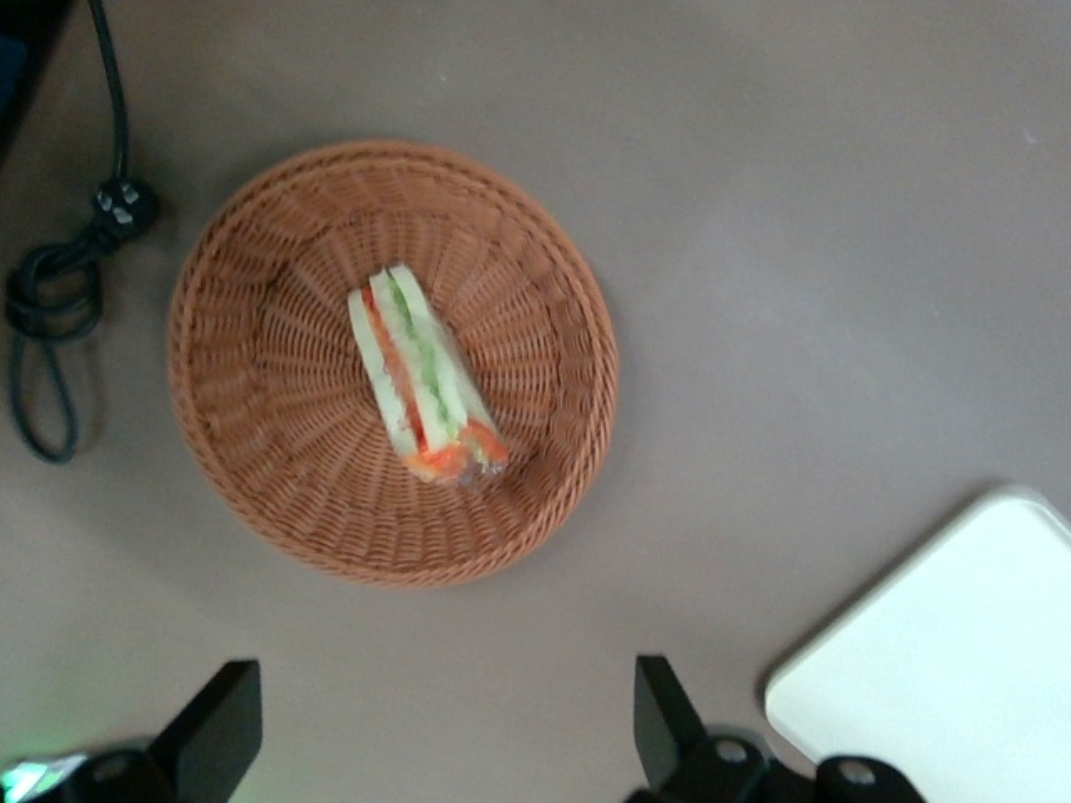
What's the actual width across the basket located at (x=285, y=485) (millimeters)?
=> 291
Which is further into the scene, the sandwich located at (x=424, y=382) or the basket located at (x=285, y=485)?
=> basket
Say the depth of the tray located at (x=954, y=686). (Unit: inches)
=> 20.5
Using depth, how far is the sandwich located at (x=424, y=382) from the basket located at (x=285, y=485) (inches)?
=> 6.6
